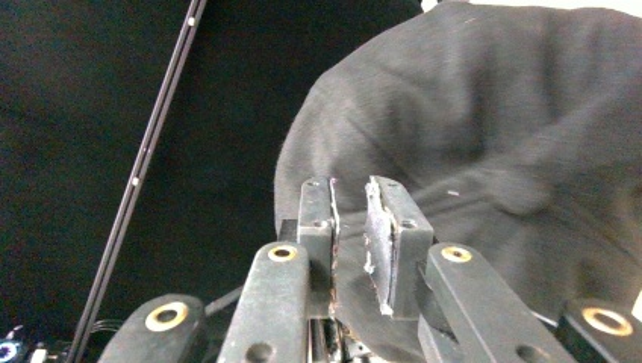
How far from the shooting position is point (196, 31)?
97.7 centimetres

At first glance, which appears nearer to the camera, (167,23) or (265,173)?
(167,23)

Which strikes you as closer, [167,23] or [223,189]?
[167,23]

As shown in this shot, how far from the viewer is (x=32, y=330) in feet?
3.355

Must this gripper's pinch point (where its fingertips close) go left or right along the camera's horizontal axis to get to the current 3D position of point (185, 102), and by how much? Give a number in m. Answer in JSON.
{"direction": "left", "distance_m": 0.431}

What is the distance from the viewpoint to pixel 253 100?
110.3 cm

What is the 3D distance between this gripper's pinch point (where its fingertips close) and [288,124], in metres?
1.083

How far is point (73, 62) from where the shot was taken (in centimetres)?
89.4

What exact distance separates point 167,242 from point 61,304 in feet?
1.188

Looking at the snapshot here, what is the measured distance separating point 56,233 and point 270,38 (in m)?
0.892

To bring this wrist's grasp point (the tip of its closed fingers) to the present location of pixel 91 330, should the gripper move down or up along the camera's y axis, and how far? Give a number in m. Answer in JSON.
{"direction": "down", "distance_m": 0.480}

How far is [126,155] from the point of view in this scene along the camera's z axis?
3.248 feet

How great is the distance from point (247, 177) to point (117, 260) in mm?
499

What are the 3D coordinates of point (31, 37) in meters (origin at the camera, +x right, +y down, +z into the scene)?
(-0.752, -0.375, 0.851)

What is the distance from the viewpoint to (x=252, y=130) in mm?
1126

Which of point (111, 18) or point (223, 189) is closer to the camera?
point (111, 18)

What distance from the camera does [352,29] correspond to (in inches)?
46.10

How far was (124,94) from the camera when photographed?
0.953 metres

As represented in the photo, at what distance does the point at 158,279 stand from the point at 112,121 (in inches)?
21.45

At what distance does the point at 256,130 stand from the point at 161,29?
40.5 centimetres

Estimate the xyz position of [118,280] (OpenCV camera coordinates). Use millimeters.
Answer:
(-670, 331, 1087)

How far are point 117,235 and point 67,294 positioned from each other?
261mm

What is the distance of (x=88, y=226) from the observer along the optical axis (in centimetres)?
100.4

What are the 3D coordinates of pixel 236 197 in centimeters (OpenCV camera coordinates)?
(-29.5, 5.8, 116.3)

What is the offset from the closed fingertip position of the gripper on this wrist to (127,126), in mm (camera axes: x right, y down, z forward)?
(-581, -170, 861)
